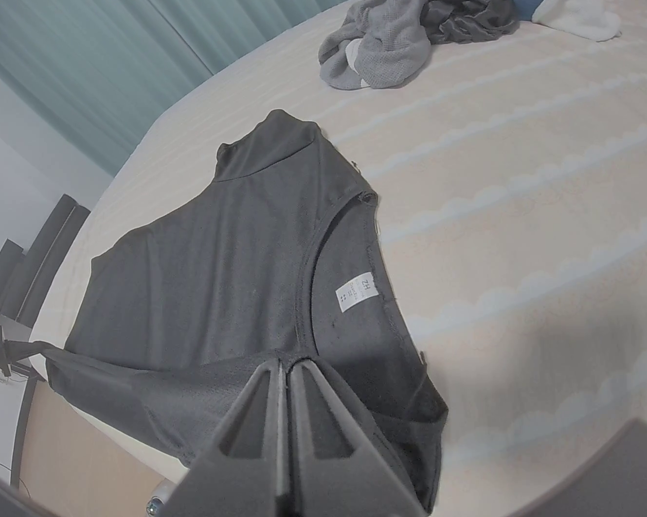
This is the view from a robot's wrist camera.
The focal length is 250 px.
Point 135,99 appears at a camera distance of 130.8 cm.
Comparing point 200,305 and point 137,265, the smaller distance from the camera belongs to point 200,305.
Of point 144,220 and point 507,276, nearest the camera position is point 507,276.
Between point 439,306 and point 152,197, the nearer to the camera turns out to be point 439,306.
